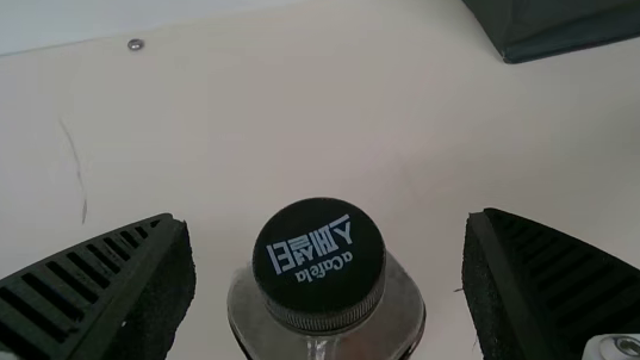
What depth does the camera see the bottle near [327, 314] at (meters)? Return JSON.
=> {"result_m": 0.129}
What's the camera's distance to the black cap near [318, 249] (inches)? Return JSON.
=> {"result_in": 5.5}
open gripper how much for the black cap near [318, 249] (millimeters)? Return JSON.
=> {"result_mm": 38}
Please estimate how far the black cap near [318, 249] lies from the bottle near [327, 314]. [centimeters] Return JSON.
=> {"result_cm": 1.9}
